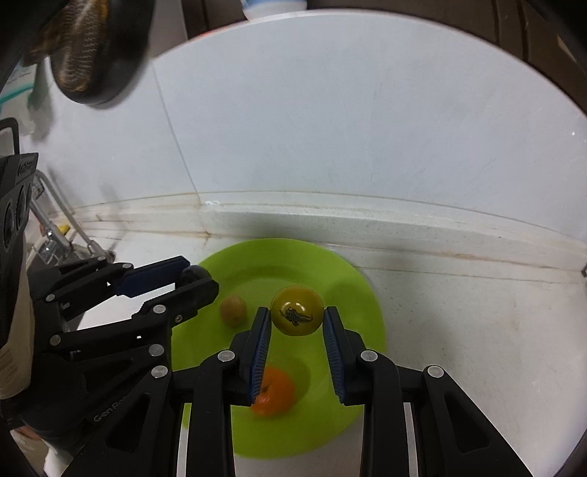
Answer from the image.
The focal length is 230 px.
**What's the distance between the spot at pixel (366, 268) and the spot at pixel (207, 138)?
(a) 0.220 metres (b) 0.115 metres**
a

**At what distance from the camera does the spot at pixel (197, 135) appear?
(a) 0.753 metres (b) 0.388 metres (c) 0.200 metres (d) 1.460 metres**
c

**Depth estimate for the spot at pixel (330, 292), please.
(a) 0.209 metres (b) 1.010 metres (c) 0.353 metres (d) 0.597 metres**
a

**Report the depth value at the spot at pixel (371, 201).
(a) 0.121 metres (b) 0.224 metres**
b

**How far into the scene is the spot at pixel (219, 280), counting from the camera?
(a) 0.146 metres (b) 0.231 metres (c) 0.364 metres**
b

